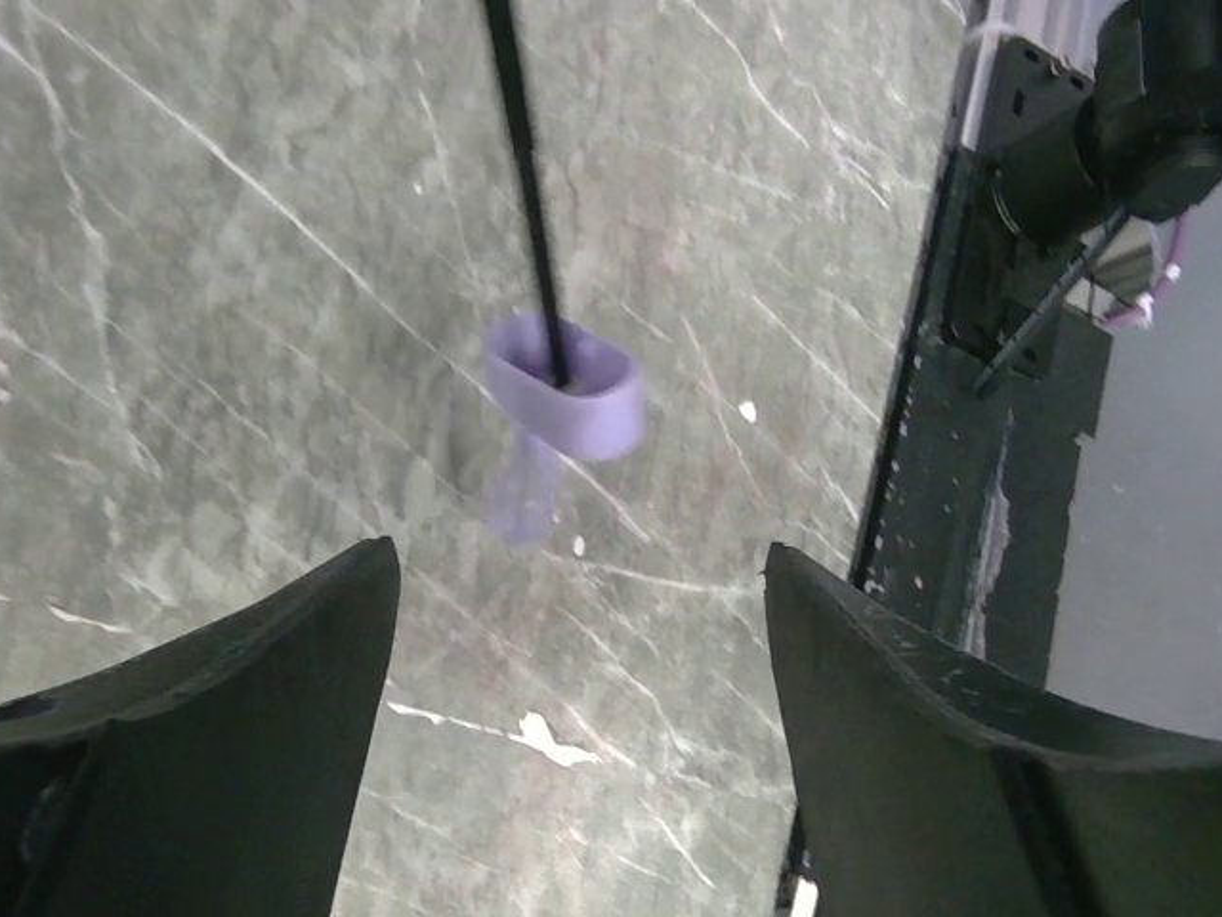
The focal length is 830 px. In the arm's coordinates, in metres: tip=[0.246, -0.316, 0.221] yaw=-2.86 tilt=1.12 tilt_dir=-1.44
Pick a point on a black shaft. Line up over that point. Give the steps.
Black shaft: pixel (558, 363)
Where the gripper would land: (456, 603)
Offset right in the image: about 0.011 m
Offset up in the image: about 0.062 m
Image right, in the arm's axes = (cos(yaw), sin(yaw)) = (cos(-2.86), sin(-2.86)) = (-0.961, -0.278)
Image up, in the arm's axes = (-sin(yaw), cos(yaw)) = (0.278, -0.961)
Move = offset right * image right + offset up * image up = 0.011 * (-0.961, -0.278) + 0.062 * (0.278, -0.961) = (0.007, -0.063) m
New position = tip + move = (0.246, -0.316) + (0.007, -0.063) = (0.253, -0.379) m
Distance to move = sqrt(0.007^2 + (-0.063)^2) = 0.063 m
Lined up before moving (within 0.02 m)? 0.063 >= 0.02, so no
